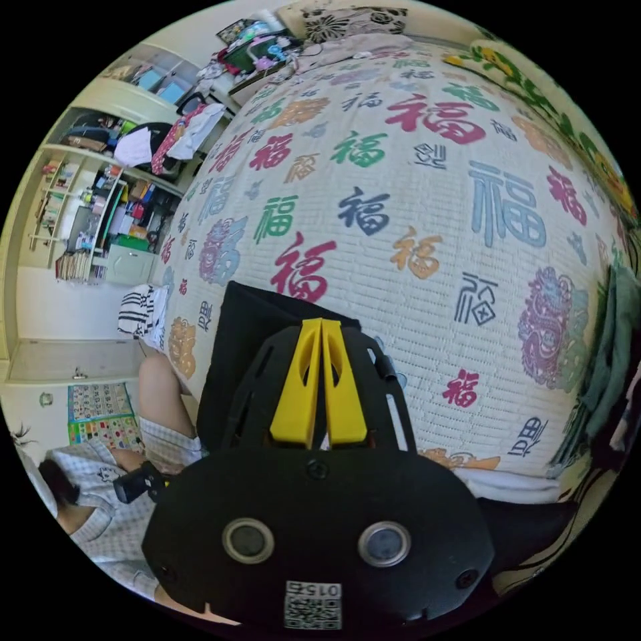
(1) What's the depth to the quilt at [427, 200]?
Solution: 21 cm from the camera.
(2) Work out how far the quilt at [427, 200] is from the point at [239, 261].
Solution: Just about 36 cm.
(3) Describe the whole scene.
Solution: This is a fisheye view of a bedroom, with a black and yellow gripper in front of a large bed covered in colourful Chinese characters. On the left are cluttered shelves and hanging clothes, and a person in light checked clothing is partly visible at the lower left. Dark green fabric lies along the right edge of the bed.
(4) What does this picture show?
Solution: A black gripper with yellow fingers is held over a bed whose pale cover is printed with colourful Chinese characters.
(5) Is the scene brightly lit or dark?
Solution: The room is fairly brightly lit, though the corners outside the round fisheye view are black.
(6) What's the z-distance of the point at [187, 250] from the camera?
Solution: Depth: 47 cm.
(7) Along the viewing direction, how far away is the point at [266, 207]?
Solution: Looks like 33 cm.
